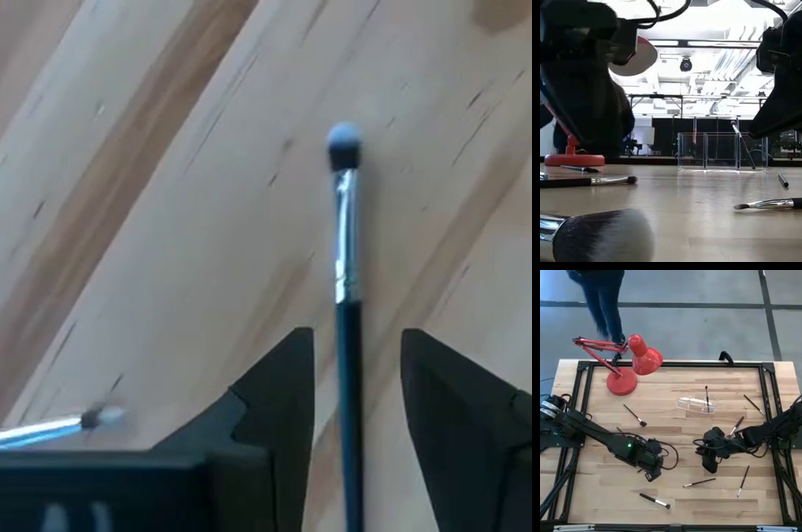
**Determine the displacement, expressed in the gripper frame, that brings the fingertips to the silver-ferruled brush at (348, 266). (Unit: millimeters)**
Left by 2 mm, up by 5 mm, forward by 46 mm.

